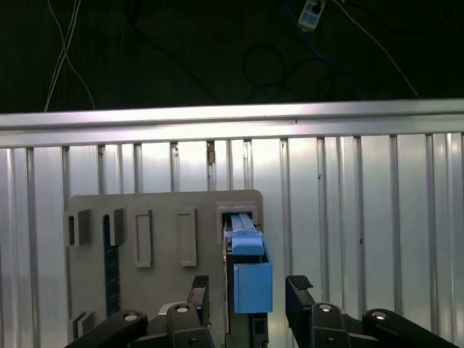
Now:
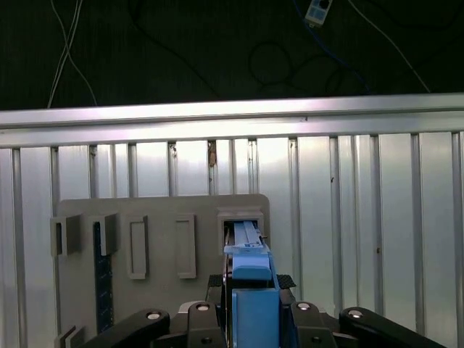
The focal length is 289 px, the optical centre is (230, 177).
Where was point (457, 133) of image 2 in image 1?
[431, 135]
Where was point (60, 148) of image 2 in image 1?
[71, 147]
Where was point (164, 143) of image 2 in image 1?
[167, 144]
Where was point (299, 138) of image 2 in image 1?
[290, 139]
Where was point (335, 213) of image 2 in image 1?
[322, 207]
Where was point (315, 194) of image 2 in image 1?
[304, 190]
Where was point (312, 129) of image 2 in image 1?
[301, 131]
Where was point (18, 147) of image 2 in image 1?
[32, 147]
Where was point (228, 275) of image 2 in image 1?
[228, 253]
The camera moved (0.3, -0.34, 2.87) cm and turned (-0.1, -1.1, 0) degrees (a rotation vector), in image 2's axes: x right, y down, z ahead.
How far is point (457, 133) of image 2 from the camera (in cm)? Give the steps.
Match in image 1: (431, 135)
Lens distortion: small
Without the rotation = (431, 135) rotated by (0.1, 1.1, 0) degrees = (439, 134)
Shift in x = 439 - 457 = -18 px
Pixels from centre = 439 - 230 = 209 px
Depth = (focal length * move right - pixels from centre * move ahead) / shift = (289 * 0.3 - 209 * 2.87) / (-18) = (86.7 - 599.83) / (-18) = -513.13 / (-18) = 28.5 cm
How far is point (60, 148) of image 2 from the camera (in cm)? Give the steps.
Match in image 1: (71, 147)
Lens distortion: small
Without the rotation = (71, 147) rotated by (0.1, 1.1, 0) degrees = (78, 147)
Shift in x = 78 - 60 = 18 px
Pixels from centre = 78 - 230 = -152 px
Depth = (focal length * move right - pixels from centre * move ahead) / shift = (289 * 0.3 - (-152) * 2.87) / 18 = (86.7 - (-436.24)) / 18 = 522.94 / 18 = 29.1 cm
